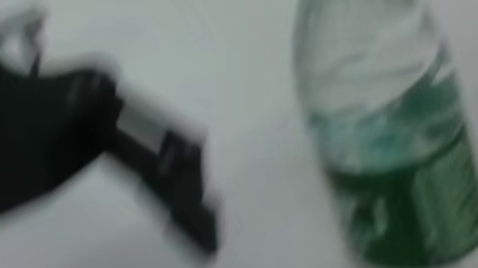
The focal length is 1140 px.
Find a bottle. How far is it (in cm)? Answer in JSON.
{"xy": [378, 95], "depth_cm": 41.4}
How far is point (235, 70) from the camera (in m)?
0.677
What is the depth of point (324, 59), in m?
0.417
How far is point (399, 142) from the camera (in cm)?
41.9
